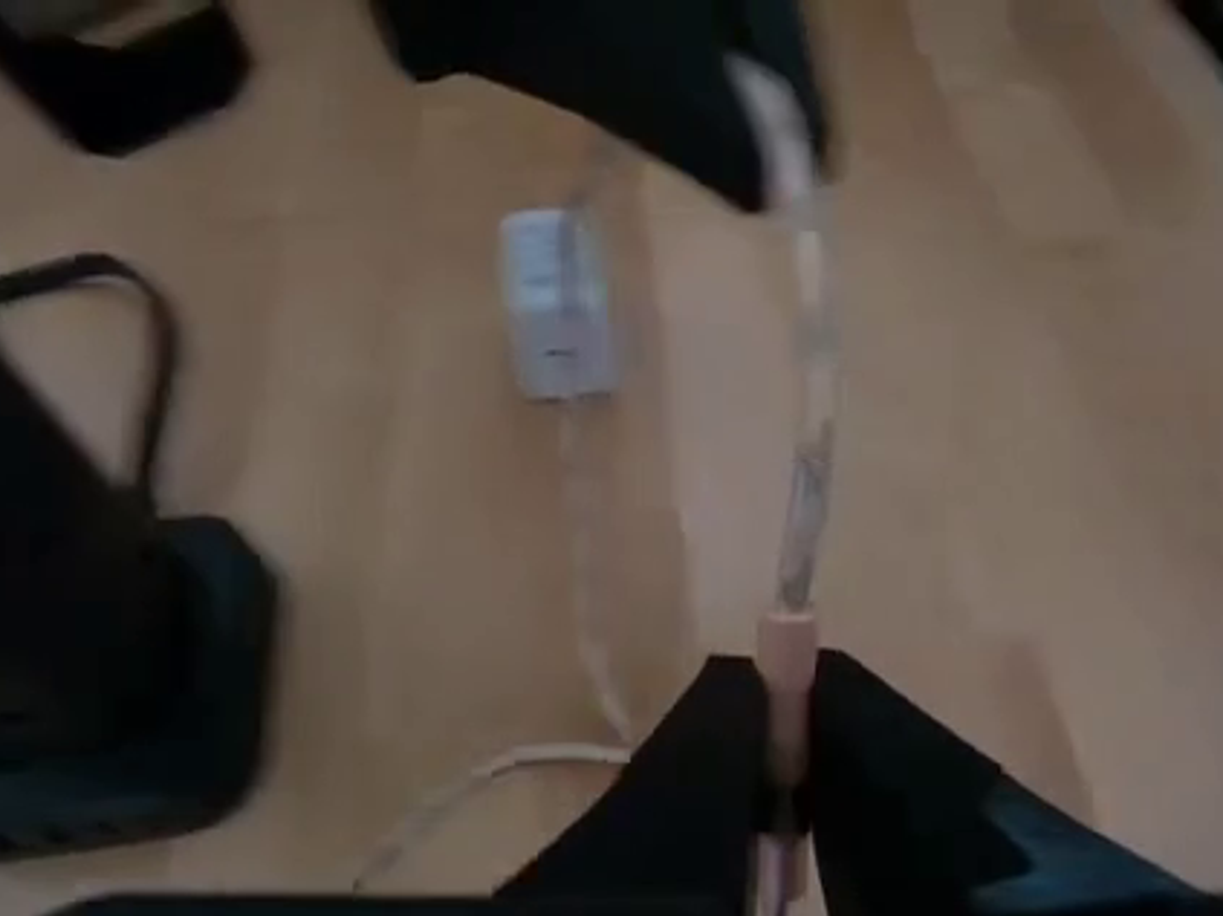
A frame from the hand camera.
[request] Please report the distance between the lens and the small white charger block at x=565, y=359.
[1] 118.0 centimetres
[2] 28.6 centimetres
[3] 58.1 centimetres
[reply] [2] 28.6 centimetres
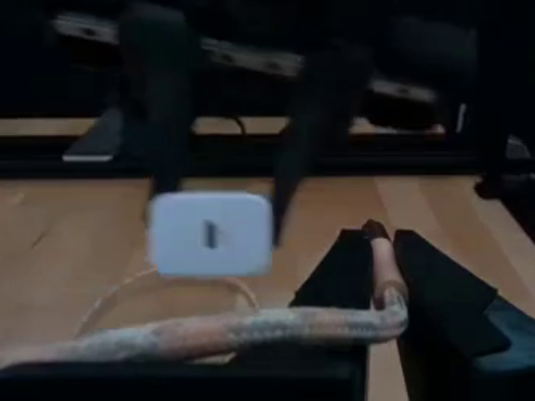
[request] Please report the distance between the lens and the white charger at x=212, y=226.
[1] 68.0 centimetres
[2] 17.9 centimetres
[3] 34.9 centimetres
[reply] [2] 17.9 centimetres
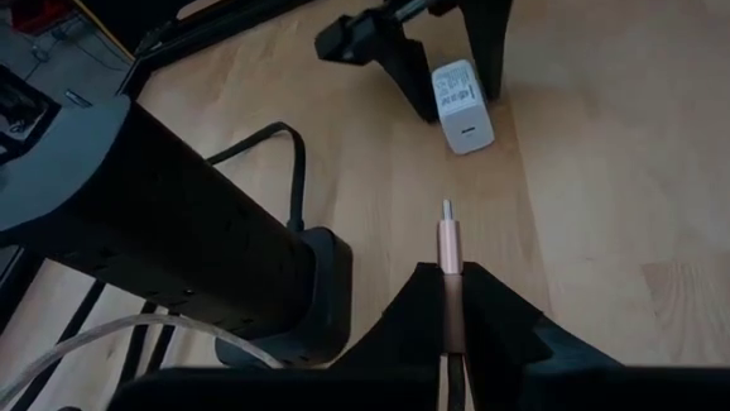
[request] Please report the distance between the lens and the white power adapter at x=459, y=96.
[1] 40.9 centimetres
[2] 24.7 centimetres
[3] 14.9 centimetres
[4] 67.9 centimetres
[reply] [2] 24.7 centimetres
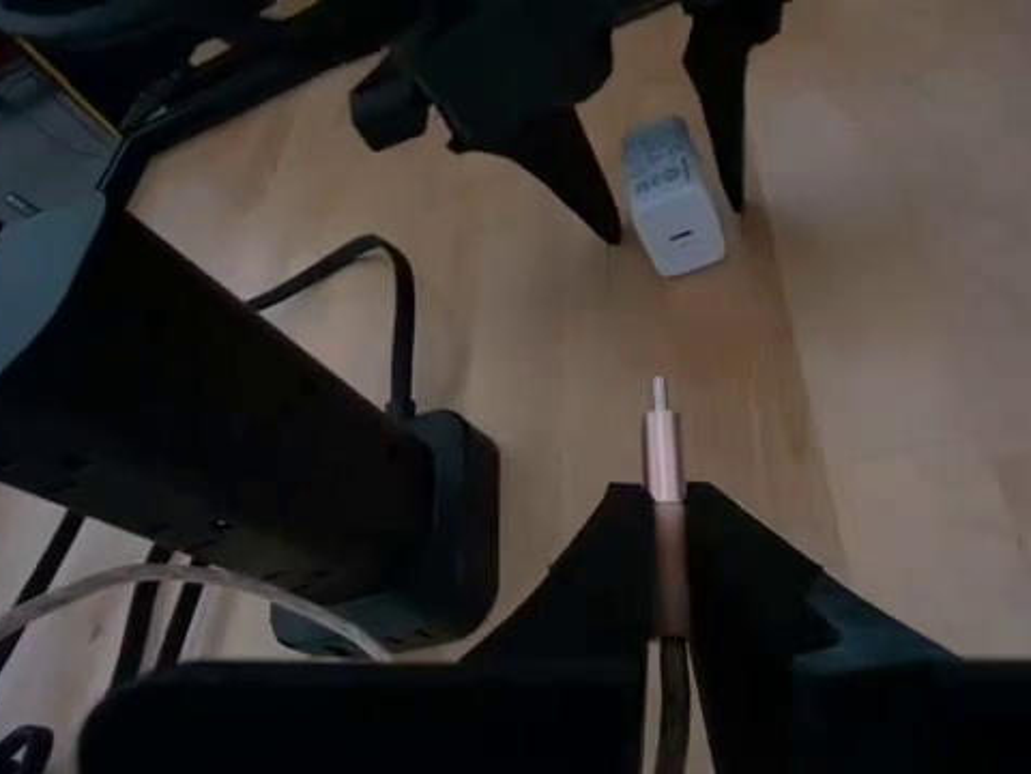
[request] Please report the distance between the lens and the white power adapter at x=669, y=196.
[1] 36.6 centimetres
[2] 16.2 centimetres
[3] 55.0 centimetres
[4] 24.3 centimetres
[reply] [4] 24.3 centimetres
